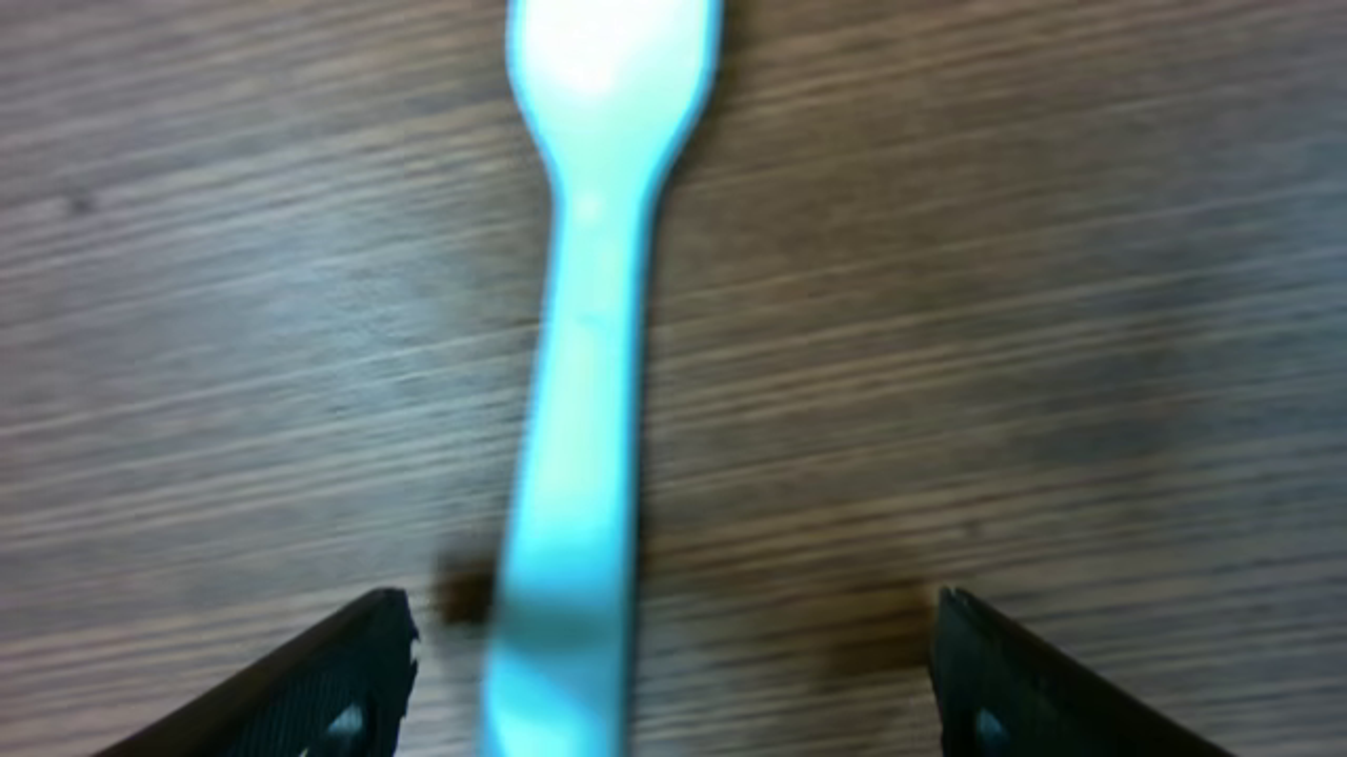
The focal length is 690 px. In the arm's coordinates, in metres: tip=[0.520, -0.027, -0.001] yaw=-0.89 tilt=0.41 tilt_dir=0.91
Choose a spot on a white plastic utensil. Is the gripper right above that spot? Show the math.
White plastic utensil: pixel (594, 358)
Spot straight below the gripper: (674, 597)
Offset right in the image ≈ -0.012 m
Offset up in the image ≈ 0.036 m
Image right, in the arm's axes = (cos(yaw), sin(yaw)) = (cos(-0.89), sin(-0.89)) = (0.629, -0.777)
Image up, in the arm's axes = (-sin(yaw), cos(yaw)) = (0.777, 0.629)
Move = offset right × image right + offset up × image up = -0.012 × (0.629, -0.777) + 0.036 × (0.777, 0.629) = (0.020, 0.032) m
Target = tip + move = (0.520, -0.027) + (0.020, 0.032) = (0.540, 0.005) m
Length of the move = √(0.020² + 0.032²) = 0.038 m
Lined up (within 0.02 m)? 0.038 ≥ 0.02, so no
